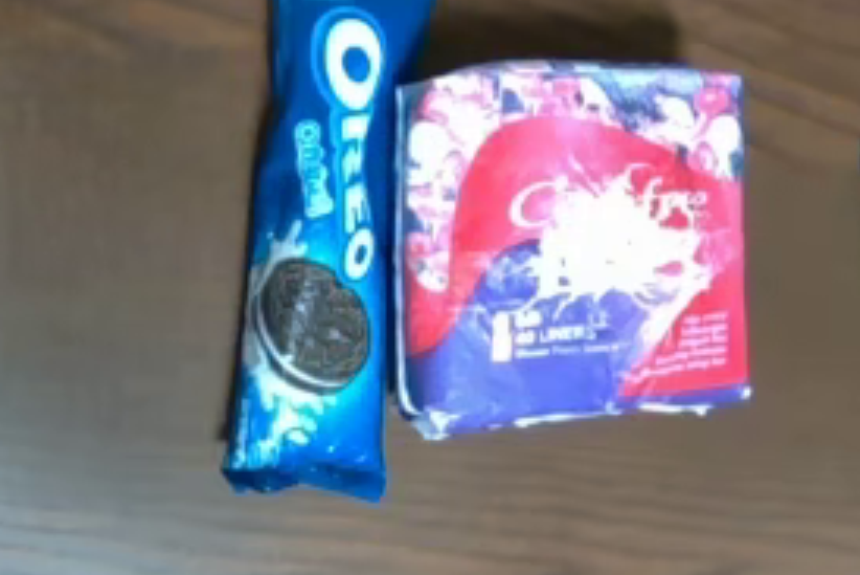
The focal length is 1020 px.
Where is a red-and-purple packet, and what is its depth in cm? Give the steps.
Location: (569, 161)
Opposite edges: (569, 63), (574, 415)
Size in pixels = sqrt((574 - 569)**2 + (415 - 63)**2) = 352 px
Real size ~ 11.9 cm
Depth = focal length * real size / size in pixels = 1020 * 11.9 / 352 = 34.5 cm
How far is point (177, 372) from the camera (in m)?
0.359
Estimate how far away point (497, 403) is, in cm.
34.4
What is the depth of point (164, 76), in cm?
34.7
